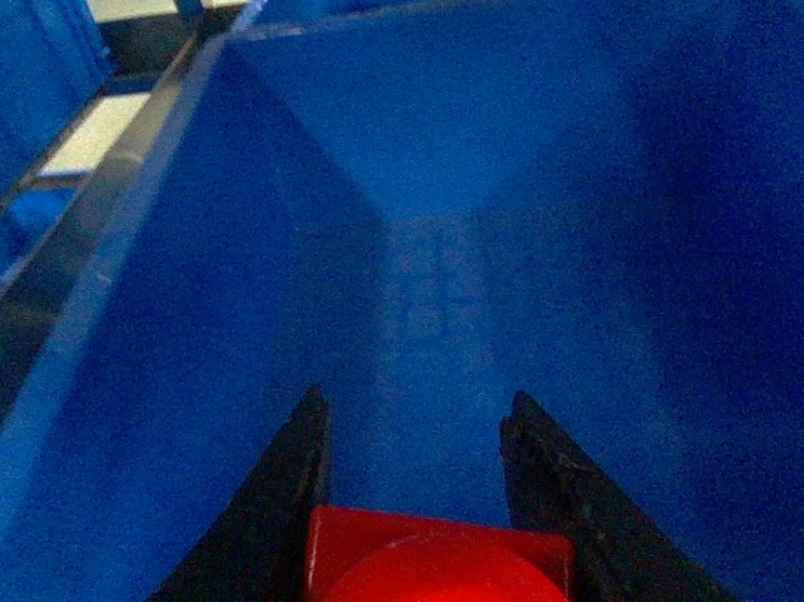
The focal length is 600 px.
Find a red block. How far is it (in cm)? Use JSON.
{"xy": [438, 571], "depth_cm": 6.6}
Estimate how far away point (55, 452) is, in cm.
19.2
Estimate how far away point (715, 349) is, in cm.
36.2
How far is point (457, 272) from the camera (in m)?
0.443
